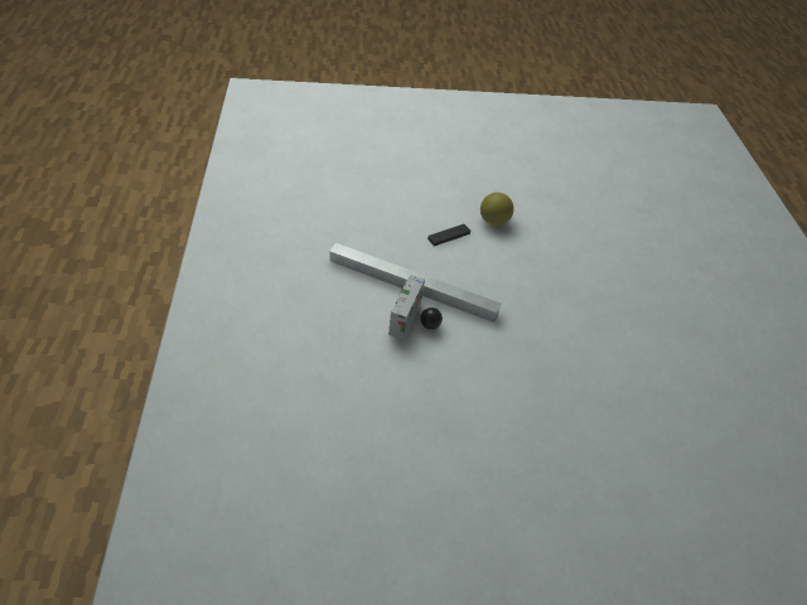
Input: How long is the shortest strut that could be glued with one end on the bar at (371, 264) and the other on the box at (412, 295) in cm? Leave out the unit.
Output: 1.4
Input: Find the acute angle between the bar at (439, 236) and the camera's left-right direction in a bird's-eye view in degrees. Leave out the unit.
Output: 30
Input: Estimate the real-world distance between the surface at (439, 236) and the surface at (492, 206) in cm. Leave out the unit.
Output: 10.1
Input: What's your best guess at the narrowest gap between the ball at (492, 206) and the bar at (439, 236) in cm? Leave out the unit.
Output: 3.1
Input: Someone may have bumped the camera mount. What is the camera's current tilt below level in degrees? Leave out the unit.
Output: 47
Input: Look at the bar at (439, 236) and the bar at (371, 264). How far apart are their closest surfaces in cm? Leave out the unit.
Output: 9.0
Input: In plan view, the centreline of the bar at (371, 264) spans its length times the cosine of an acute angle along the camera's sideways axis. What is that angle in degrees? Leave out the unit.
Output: 24
